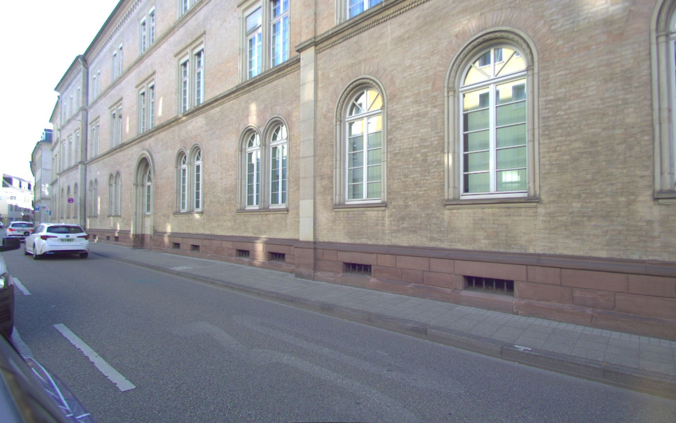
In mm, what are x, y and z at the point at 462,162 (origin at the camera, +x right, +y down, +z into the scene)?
(2392, -855, 6474)

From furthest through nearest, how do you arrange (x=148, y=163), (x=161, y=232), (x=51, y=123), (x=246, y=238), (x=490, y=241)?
1. (x=51, y=123)
2. (x=148, y=163)
3. (x=161, y=232)
4. (x=246, y=238)
5. (x=490, y=241)

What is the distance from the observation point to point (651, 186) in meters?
4.54

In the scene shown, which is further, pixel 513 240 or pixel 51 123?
pixel 51 123

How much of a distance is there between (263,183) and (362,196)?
12.3ft

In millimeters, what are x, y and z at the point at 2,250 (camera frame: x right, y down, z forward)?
(-4576, 536, 4862)

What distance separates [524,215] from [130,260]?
14119mm

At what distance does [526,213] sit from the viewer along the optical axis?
5.53 metres

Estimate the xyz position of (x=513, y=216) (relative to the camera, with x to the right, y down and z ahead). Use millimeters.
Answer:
(2920, 97, 5675)

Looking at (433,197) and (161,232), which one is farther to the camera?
(161,232)

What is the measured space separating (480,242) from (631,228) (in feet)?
6.58

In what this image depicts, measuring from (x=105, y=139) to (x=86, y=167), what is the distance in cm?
537

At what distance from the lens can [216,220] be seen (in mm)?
13008

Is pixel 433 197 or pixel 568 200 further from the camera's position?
pixel 433 197

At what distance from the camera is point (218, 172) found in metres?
13.0

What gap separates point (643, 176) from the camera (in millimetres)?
4582

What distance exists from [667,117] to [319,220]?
6.45 metres

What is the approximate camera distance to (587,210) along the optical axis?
4.98 m

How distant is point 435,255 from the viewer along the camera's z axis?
255 inches

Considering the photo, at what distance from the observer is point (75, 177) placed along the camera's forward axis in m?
28.9

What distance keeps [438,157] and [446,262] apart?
191 cm

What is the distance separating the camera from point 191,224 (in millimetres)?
14415

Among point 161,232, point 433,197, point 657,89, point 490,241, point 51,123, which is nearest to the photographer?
point 657,89
